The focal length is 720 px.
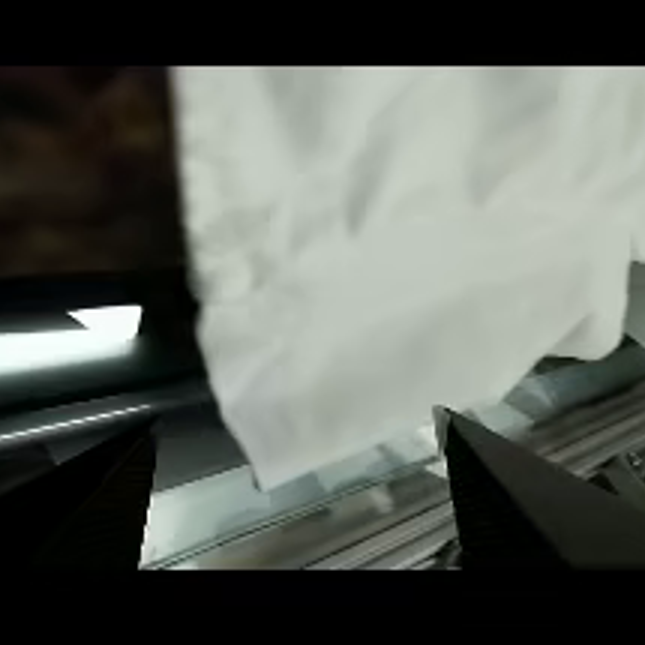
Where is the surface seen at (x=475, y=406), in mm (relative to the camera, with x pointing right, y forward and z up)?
(72, 341, -40)

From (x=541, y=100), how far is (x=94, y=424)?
0.160m

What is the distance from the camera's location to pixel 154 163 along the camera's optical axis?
151 millimetres

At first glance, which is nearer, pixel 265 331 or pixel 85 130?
pixel 85 130

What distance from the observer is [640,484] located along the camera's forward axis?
1.727 feet

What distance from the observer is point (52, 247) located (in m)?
0.149

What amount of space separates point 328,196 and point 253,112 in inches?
1.47

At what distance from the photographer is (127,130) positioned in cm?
14.2

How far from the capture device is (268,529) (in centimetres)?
29.5

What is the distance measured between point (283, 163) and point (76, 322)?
0.202ft

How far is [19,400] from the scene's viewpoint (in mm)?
171

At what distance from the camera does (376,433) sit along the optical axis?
0.294 m

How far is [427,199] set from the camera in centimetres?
21.5

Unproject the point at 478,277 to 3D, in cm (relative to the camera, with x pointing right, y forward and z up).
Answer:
(5.6, 26.2, 1.6)

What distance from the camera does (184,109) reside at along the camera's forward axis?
14.7 cm

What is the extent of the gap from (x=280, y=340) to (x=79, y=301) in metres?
0.069

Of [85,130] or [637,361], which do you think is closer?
[85,130]

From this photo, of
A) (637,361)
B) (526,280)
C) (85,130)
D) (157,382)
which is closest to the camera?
(85,130)

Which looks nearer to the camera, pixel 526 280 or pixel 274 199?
pixel 274 199

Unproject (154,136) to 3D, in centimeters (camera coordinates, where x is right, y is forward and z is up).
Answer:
(-3.4, 14.7, 3.8)

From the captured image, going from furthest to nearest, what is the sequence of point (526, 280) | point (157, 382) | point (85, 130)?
point (526, 280) → point (157, 382) → point (85, 130)

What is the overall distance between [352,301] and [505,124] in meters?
0.069
